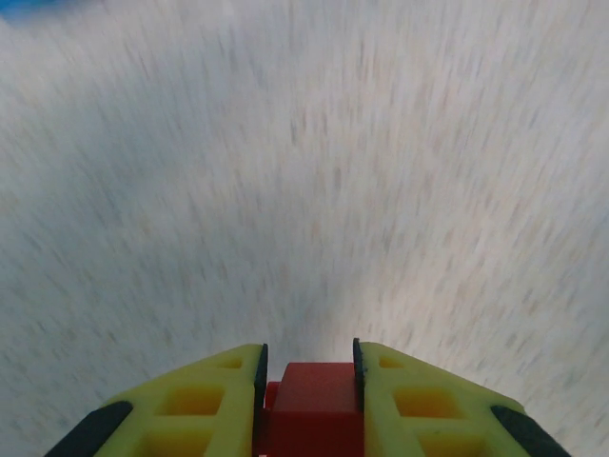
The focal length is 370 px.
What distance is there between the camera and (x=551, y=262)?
0.17 meters

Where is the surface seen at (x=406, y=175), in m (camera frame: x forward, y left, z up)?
(0.177, -0.049, 0.025)

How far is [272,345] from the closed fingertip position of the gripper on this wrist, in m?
0.08

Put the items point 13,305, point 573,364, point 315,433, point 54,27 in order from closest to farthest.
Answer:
1. point 315,433
2. point 573,364
3. point 13,305
4. point 54,27

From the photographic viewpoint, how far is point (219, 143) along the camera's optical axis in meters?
0.19

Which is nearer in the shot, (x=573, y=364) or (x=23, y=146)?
(x=573, y=364)

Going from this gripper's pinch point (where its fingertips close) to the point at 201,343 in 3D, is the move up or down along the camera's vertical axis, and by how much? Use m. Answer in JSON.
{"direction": "down", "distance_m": 0.019}

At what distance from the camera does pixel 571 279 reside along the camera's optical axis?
6.41 inches

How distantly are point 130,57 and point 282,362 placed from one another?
17.8 cm

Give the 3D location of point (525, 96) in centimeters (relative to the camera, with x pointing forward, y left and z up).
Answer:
(17.8, -10.7, 6.4)

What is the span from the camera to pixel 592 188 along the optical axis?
6.63 inches

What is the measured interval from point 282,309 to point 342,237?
1.72 inches

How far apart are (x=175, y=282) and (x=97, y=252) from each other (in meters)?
0.04

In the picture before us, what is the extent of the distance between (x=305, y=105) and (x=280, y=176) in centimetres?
3.9

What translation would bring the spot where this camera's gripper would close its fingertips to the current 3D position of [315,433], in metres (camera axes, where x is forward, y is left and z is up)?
(-0.018, -0.001, -0.008)

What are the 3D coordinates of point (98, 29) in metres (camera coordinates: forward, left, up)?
(0.204, 0.115, 0.111)

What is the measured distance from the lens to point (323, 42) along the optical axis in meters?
0.19

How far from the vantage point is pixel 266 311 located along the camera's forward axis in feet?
0.56

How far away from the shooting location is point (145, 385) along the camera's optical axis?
0.07 meters

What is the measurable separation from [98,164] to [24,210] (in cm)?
4.6

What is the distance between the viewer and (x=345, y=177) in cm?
17.9

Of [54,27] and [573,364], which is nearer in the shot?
[573,364]

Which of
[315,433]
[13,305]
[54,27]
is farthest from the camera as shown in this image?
[54,27]

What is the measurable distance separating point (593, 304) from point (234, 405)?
170 mm

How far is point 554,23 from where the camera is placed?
7.20 inches

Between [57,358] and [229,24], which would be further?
[229,24]

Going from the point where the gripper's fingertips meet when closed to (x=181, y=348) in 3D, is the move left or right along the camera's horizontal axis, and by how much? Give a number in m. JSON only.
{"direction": "left", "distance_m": 0.059}
